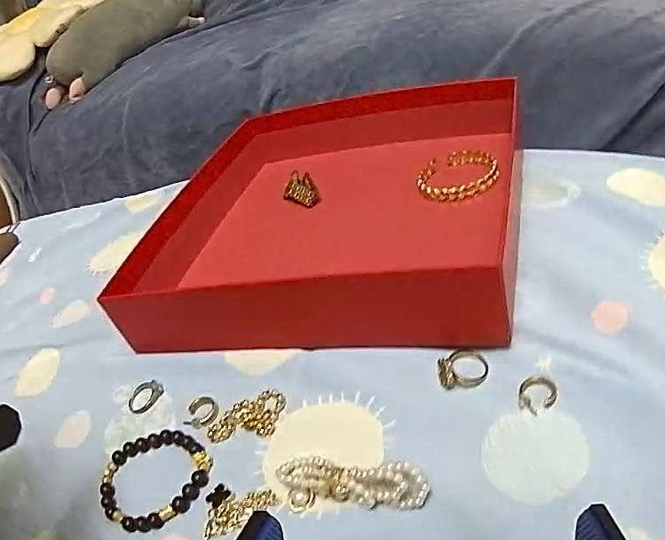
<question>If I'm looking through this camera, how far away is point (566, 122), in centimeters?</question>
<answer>Roughly 72.8 cm from the viewpoint.</answer>
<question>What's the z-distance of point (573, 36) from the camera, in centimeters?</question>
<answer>Point (573, 36) sits about 68.7 cm away.</answer>
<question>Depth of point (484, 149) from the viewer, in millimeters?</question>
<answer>Maybe 409 mm.</answer>
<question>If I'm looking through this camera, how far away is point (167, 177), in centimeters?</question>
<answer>106.4 cm or so.</answer>
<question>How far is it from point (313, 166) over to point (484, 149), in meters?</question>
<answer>About 0.146 m.</answer>
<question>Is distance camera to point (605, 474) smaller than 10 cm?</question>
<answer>no</answer>
